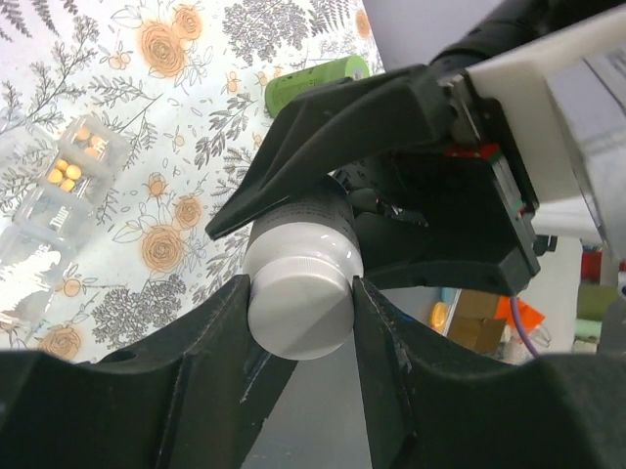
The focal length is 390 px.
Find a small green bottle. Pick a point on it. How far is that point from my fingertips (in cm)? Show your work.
Where the fingertips would meet: at (301, 284), depth ≈ 14.9 cm
Small green bottle: at (284, 88), depth ≈ 40.7 cm
Ahead = object depth - fingertip depth = 40.7 - 14.9 = 25.8 cm
Right of the fingertips ≈ -2.1 cm
Down from the fingertips ≈ -17.7 cm
Straight-line distance = √(ahead² + right² + down²) = √(25.8² + (-2.1)² + (-17.7)²) = 31.4 cm
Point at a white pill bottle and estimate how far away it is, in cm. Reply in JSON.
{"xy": [303, 261], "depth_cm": 13.4}
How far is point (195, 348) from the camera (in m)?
0.078
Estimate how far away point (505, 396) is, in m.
0.042
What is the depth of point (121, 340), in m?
0.308
